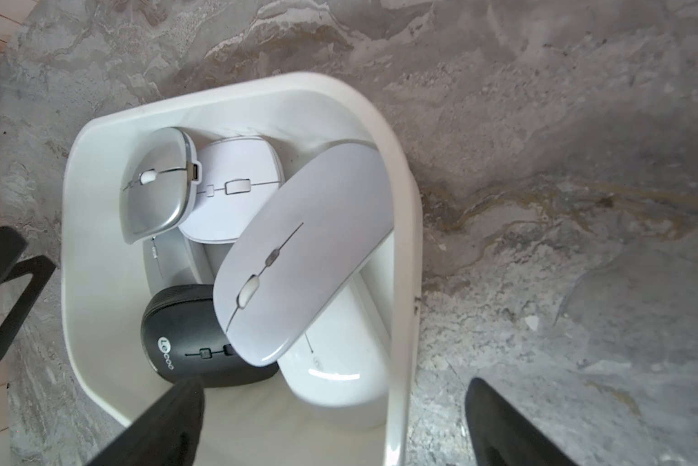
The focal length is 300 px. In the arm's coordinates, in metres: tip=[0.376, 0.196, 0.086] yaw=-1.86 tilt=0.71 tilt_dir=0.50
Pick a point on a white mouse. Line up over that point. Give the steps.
White mouse: at (243, 176)
Where the gripper would land: (391, 343)
Error right in the image ≈ -0.085 m
Error up in the image ≈ 0.074 m
Image right, in the arm's axes = (cos(yaw), sin(yaw)) = (cos(-1.86), sin(-1.86)) = (-0.285, -0.958)
Image up, in the arm's axes = (-sin(yaw), cos(yaw)) = (0.958, -0.285)
Move = error right × image right + error up × image up = -0.085 × (-0.285, -0.958) + 0.074 × (0.958, -0.285) = (0.095, 0.060) m
Goal = tip + move = (0.376, 0.196) + (0.095, 0.060) = (0.471, 0.256) m
Length of the move = √(0.095² + 0.060²) = 0.112 m
Lined up already (within 0.02 m)? 0.112 ≥ 0.02, so no
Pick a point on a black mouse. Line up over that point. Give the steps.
Black mouse: at (186, 343)
Where the gripper would land: (391, 343)
Error right in the image ≈ -0.114 m
Error up in the image ≈ -0.016 m
Image right, in the arm's axes = (cos(yaw), sin(yaw)) = (cos(-1.86), sin(-1.86)) = (-0.285, -0.958)
Image up, in the arm's axes = (-sin(yaw), cos(yaw)) = (0.958, -0.285)
Move = error right × image right + error up × image up = -0.114 × (-0.285, -0.958) + (-0.016) × (0.958, -0.285) = (0.017, 0.114) m
Goal = tip + move = (0.376, 0.196) + (0.017, 0.114) = (0.393, 0.310) m
Length of the move = √(0.017² + 0.114²) = 0.115 m
Lined up already (within 0.02 m)? 0.115 ≥ 0.02, so no
